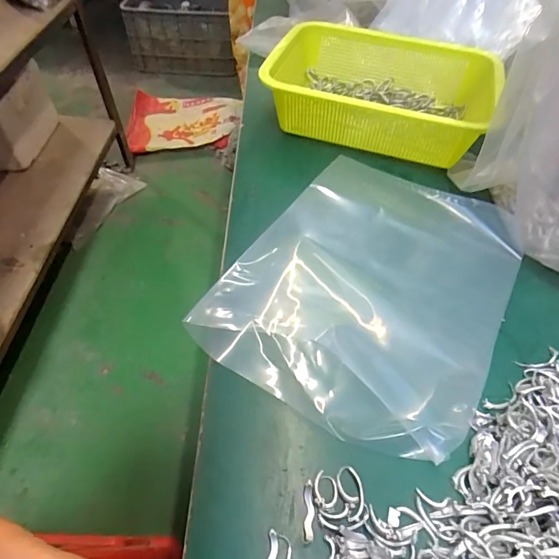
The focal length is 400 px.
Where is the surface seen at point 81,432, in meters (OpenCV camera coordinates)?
(-0.489, 0.378, 0.981)

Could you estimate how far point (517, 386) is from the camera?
0.308 metres

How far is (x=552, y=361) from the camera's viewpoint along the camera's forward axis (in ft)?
1.061

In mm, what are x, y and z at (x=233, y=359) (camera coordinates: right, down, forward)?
(-36, 62, 307)

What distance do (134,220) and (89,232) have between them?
0.510ft

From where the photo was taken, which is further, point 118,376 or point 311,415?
point 118,376

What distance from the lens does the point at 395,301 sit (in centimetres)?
35.4

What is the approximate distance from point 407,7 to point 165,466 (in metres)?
0.987

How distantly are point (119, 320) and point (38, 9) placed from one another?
0.876m

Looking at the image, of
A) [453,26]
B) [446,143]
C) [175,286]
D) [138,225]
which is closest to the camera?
[446,143]

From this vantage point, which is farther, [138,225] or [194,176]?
[194,176]

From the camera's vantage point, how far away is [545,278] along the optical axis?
0.379 metres

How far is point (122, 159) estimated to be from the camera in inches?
62.02

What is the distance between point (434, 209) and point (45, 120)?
55.13 inches

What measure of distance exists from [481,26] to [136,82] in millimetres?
1851

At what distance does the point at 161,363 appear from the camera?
1085 mm

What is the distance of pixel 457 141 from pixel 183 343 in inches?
34.95

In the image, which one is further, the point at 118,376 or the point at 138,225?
the point at 138,225

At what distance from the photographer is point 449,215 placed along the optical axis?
0.422 metres

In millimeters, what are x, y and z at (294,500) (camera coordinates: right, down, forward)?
(10, 142, 257)

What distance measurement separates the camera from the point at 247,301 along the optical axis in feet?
1.035

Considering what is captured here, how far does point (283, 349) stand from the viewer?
0.321 metres

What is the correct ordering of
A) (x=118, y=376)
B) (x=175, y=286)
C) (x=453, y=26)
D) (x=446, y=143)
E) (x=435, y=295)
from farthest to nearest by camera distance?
(x=175, y=286) → (x=118, y=376) → (x=453, y=26) → (x=446, y=143) → (x=435, y=295)
